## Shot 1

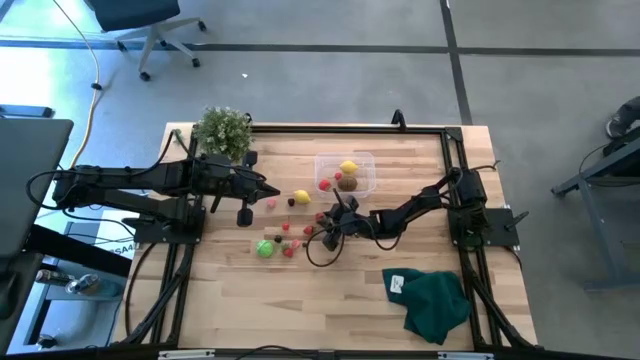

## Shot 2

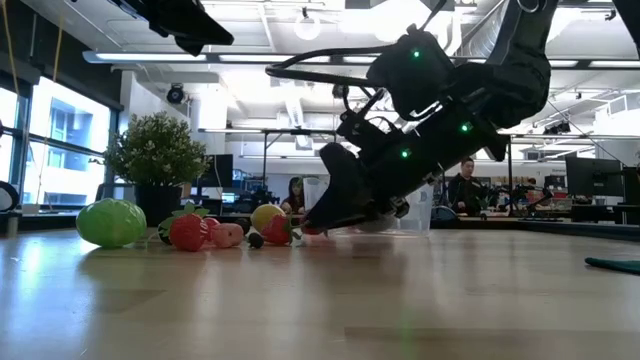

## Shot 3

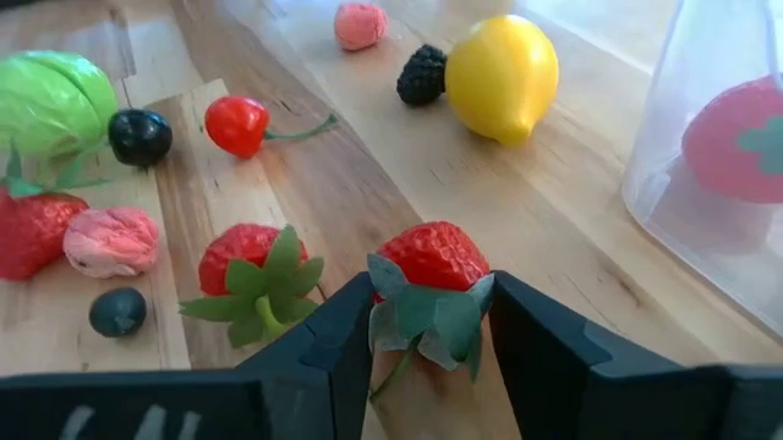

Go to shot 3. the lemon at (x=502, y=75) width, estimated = 4.3 centimeters.
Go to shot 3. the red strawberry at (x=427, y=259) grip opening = 2.0 centimeters.
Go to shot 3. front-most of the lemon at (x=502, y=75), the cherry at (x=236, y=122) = The lemon.
